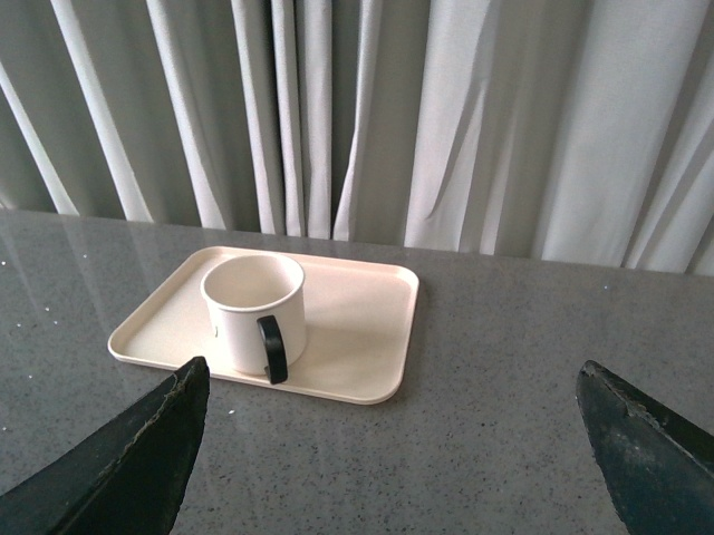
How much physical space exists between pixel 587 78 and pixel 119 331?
574mm

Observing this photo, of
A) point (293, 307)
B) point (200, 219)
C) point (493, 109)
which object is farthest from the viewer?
point (200, 219)

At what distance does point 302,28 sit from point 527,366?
0.44 metres

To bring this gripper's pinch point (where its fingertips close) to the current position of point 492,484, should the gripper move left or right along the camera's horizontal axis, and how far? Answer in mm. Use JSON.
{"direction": "right", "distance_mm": 94}

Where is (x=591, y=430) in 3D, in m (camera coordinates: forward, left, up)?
(0.095, -0.050, -0.034)

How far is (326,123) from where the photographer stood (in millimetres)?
555

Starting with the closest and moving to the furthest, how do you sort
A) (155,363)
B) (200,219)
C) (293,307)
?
(293,307), (155,363), (200,219)

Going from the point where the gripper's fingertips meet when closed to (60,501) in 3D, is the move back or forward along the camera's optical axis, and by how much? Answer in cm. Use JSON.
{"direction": "back", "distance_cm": 4.1}

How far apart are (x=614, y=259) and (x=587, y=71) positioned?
0.24 m

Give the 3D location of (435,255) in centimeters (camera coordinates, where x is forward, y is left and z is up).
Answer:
(62.3, -11.0, 2.4)

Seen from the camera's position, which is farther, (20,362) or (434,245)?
(434,245)

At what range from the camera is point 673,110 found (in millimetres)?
453

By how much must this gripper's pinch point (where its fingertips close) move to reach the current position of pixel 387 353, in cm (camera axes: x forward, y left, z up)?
(35.4, -2.3, -6.0)

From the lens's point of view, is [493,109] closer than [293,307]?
No

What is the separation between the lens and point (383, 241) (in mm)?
660

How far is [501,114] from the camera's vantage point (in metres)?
0.51

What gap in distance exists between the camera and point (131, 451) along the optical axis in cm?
6.9

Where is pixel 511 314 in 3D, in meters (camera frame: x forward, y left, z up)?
(0.509, -0.177, -0.048)

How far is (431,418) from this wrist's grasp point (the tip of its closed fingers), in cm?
30.9

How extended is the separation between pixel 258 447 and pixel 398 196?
388 millimetres

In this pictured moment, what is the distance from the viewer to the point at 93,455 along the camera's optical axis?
6.7 cm

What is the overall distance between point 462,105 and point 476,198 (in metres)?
0.13

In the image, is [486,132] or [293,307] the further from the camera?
[486,132]

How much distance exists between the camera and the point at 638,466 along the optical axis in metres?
0.08

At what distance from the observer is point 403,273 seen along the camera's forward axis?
1.858 feet

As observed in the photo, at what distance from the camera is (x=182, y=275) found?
0.57 metres

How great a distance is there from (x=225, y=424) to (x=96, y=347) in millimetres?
190
